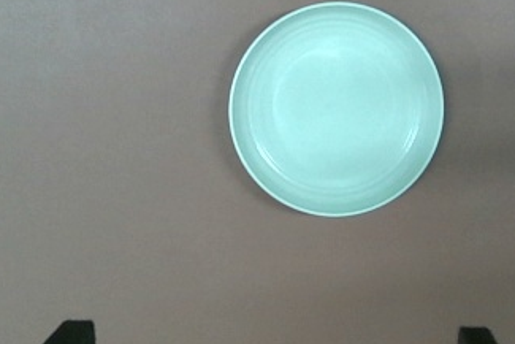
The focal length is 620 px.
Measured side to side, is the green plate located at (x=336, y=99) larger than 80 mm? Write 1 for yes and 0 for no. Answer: 1
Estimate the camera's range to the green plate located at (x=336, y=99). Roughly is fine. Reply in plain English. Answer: 539 mm from the camera.
